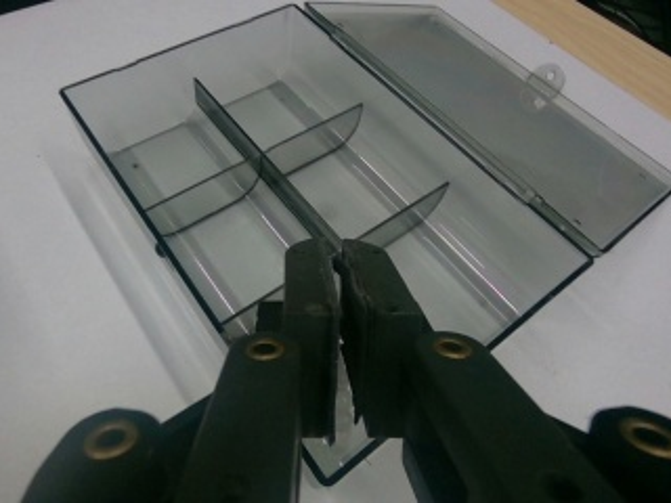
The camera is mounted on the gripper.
The surface at (68, 403) appears at a camera distance of 16.0cm.
Along the camera's viewing axis, the surface at (202, 122) is 23.5cm out.
The depth offset of the surface at (212, 26) relative to the surface at (653, 378) is 8.9cm.
The scene depth at the surface at (512, 61) is 29.5cm.
Judging by eye, the surface at (175, 156) is 22.4cm from the camera.
The estimated depth of the surface at (40, 200) from the camera is 20.3cm.
The 3D distance between the surface at (512, 61) and the surface at (653, 378) comes to 19.8cm.
